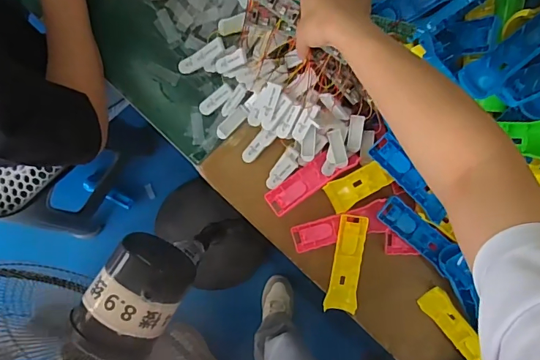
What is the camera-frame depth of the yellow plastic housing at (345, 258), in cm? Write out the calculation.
Edge pixels: (357, 215), (340, 310)
Real span across the view: about 15.2 cm
Span in pixels = sqrt((357 - 340)^2 + (310 - 215)^2) = 97 px
Focal length: about 420 px
Distance from the camera = focal length * real span / span in pixels = 420 * 15.2 / 97 = 65.8 cm
